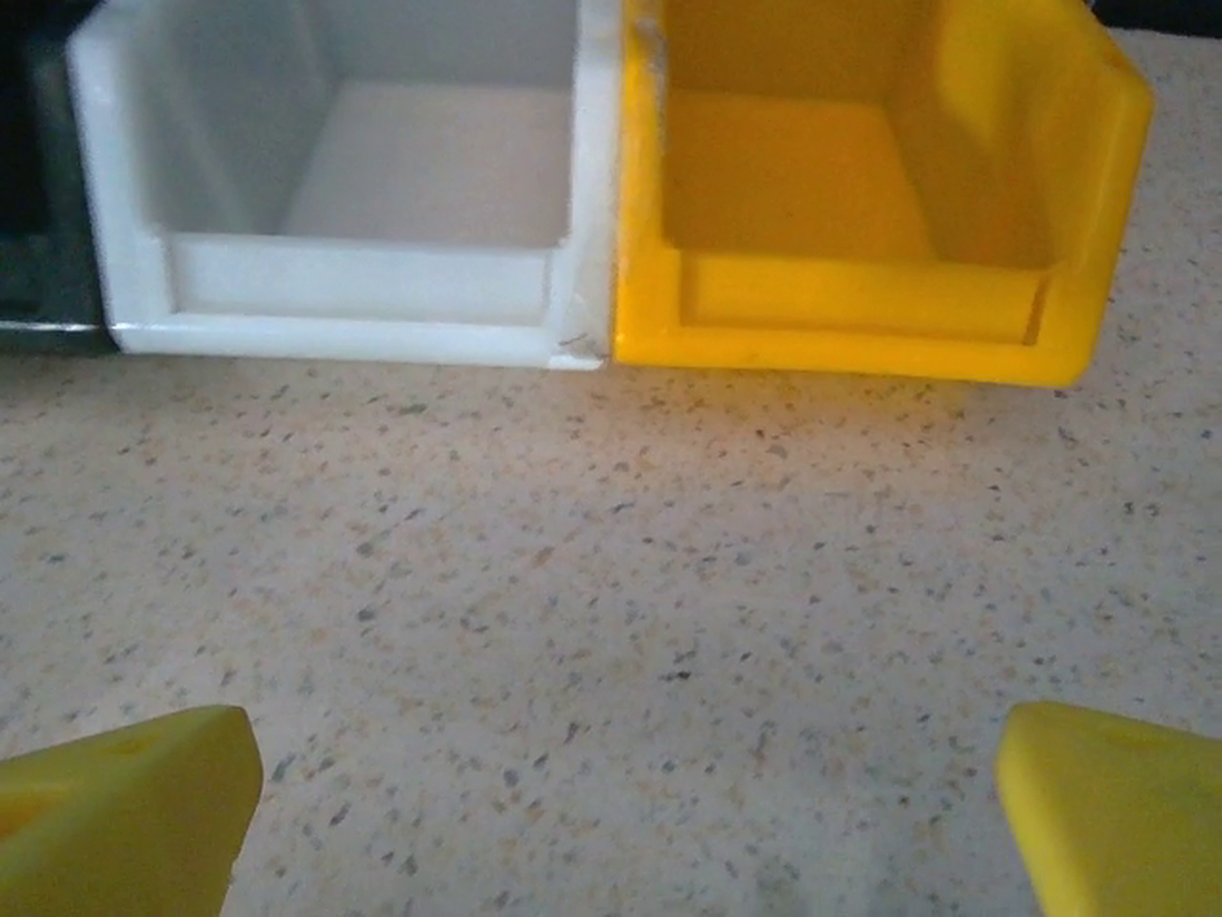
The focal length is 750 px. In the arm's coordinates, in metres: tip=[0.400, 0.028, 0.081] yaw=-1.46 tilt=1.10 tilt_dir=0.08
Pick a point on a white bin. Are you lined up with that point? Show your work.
White bin: at (365, 191)
Going straight down, the gripper lands at: (605, 847)
Gap right in the picture ~ -0.084 m
Gap up in the picture ~ 0.203 m
Picture right, in the arm's axes = (cos(yaw), sin(yaw)) = (cos(-1.46), sin(-1.46)) = (0.111, -0.994)
Picture up, in the arm's axes = (-sin(yaw), cos(yaw)) = (0.994, 0.111)
Move = gap right * picture right + gap up * picture up = -0.084 * (0.111, -0.994) + 0.203 * (0.994, 0.111) = (0.192, 0.106) m
Target = tip + move = (0.400, 0.028) + (0.192, 0.106) = (0.592, 0.134) m
Distance to move = sqrt(0.192**2 + 0.106**2) = 0.219 m
Lined up (within 0.02 m)? 0.219 >= 0.02, so no
